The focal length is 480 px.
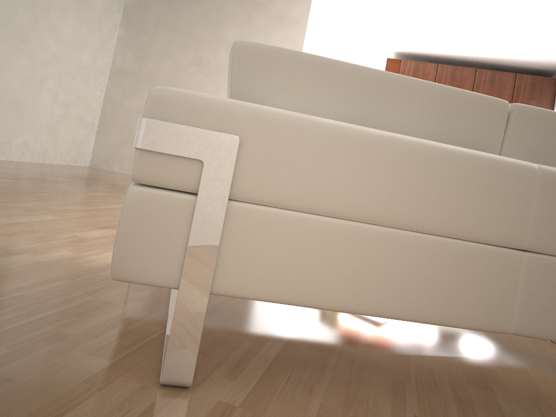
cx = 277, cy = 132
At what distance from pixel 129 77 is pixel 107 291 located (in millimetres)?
5049

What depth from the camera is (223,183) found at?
3.10ft

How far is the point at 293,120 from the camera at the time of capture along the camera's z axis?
0.98 m

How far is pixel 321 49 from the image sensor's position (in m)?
6.63

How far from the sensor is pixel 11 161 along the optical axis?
4819 millimetres

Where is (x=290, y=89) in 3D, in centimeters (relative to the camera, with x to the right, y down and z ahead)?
(3, -10, 113)

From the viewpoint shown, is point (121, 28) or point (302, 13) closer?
point (302, 13)

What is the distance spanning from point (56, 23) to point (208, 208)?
500 cm

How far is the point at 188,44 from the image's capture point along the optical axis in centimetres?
597

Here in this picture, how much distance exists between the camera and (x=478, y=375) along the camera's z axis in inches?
51.3

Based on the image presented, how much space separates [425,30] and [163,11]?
12.2 ft

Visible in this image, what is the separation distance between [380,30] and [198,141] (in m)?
6.81

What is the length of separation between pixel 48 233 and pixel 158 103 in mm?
1391

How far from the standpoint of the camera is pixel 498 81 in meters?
7.82

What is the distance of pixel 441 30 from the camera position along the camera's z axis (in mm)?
6803

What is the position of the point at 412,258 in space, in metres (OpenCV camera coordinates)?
(0.29, 0.27, 1.02)

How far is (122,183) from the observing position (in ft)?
15.4

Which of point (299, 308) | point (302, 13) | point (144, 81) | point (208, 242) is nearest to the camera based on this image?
point (208, 242)

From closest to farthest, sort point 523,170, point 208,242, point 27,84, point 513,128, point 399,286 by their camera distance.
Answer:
point 208,242 < point 399,286 < point 523,170 < point 513,128 < point 27,84

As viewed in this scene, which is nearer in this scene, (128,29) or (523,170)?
(523,170)

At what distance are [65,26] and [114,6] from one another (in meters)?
0.93

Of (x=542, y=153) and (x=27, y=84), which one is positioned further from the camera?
(x=27, y=84)

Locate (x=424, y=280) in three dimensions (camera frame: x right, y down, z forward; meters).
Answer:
(0.32, 0.32, 1.02)
